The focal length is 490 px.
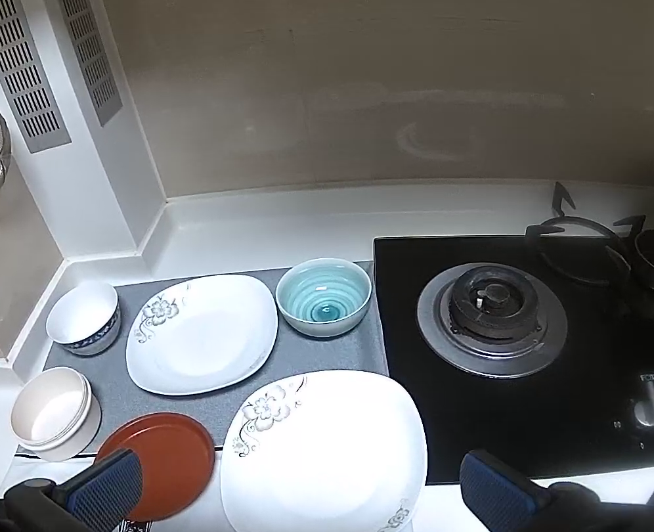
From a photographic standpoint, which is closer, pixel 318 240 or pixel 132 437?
pixel 132 437

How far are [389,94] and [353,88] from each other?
0.180ft

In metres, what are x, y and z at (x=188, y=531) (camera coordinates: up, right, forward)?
(-0.272, -0.146, 0.439)

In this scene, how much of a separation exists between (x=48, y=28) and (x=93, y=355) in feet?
1.551

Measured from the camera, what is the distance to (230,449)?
0.498 m

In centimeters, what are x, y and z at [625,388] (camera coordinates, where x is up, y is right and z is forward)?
(-14.0, 38.0, 52.0)

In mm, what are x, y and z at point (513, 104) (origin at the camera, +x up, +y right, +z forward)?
(266, 294, 712)

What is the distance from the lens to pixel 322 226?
2.748 feet

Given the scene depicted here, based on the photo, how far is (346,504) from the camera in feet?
1.498

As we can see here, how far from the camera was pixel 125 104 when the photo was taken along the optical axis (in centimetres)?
71.7

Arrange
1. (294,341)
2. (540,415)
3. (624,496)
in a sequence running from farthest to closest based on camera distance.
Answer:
(294,341), (540,415), (624,496)

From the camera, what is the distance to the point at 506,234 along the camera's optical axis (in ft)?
2.541

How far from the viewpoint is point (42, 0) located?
0.485 m

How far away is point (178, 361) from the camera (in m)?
0.619

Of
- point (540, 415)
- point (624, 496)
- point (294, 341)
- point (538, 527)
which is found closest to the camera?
point (538, 527)

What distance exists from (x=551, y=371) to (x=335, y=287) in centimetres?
31.3

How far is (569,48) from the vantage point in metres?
0.636

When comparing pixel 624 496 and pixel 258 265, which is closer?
pixel 624 496

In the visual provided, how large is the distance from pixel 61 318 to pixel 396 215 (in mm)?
570

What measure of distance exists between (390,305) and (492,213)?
0.291 meters

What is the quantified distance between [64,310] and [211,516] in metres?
0.393

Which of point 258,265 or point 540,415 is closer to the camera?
point 540,415

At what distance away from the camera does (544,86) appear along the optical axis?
0.684 m
